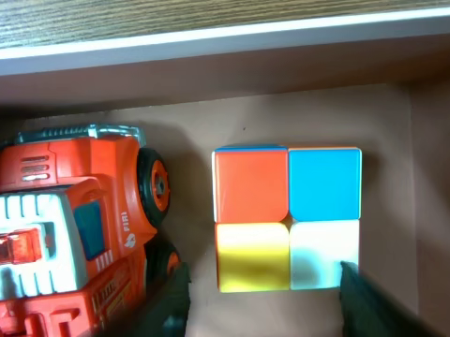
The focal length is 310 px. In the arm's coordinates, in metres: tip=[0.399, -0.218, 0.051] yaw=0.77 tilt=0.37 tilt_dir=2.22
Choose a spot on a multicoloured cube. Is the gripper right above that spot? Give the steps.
Multicoloured cube: at (288, 188)
Where the gripper would land: (262, 266)
Gap right in the image ≈ 0.008 m
Gap up in the image ≈ 0.027 m
Image right, in the arm's axes = (cos(yaw), sin(yaw)) = (cos(0.77), sin(0.77)) = (0.718, 0.696)
Image up, in the arm's axes = (-sin(yaw), cos(yaw)) = (-0.696, 0.718)
Move = gap right × image right + gap up × image up = 0.008 × (0.718, 0.696) + 0.027 × (-0.696, 0.718) = (-0.013, 0.025) m
New position = tip + move = (0.399, -0.218) + (-0.013, 0.025) = (0.386, -0.193) m
Length of the move = √((-0.013)² + 0.025²) = 0.028 m
Lined up (within 0.02 m)? 0.028 ≥ 0.02, so no
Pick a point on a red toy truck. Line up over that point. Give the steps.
Red toy truck: at (67, 206)
Where the gripper would land: (262, 266)
Gap right in the image ≈ -0.058 m
Gap up in the image ≈ 0.022 m
Image right, in the arm's axes = (cos(yaw), sin(yaw)) = (cos(0.77), sin(0.77)) = (0.718, 0.696)
Image up, in the arm's axes = (-sin(yaw), cos(yaw)) = (-0.696, 0.718)
Move = gap right × image right + gap up × image up = -0.058 × (0.718, 0.696) + 0.022 × (-0.696, 0.718) = (-0.057, -0.025) m
New position = tip + move = (0.399, -0.218) + (-0.057, -0.025) = (0.342, -0.243) m
Length of the move = √((-0.057)² + (-0.025)²) = 0.062 m
Lined up before the move (within 0.02 m)? 0.062 ≥ 0.02, so no
